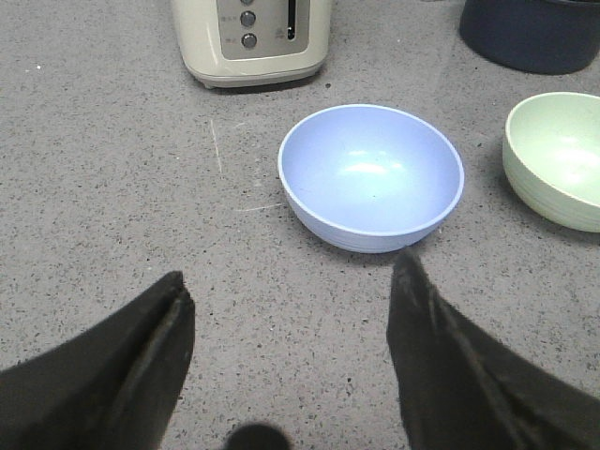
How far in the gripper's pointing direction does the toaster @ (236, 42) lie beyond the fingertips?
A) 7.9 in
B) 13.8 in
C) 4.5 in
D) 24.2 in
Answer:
B)
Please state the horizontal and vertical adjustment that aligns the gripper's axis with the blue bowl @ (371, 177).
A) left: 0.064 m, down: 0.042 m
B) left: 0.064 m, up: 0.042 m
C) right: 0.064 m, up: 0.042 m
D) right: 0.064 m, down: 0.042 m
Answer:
D)
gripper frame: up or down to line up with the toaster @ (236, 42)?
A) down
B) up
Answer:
B)
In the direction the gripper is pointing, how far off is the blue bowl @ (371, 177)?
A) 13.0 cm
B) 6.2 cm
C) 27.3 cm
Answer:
C)
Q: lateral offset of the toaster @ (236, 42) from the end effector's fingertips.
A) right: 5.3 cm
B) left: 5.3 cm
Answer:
B)
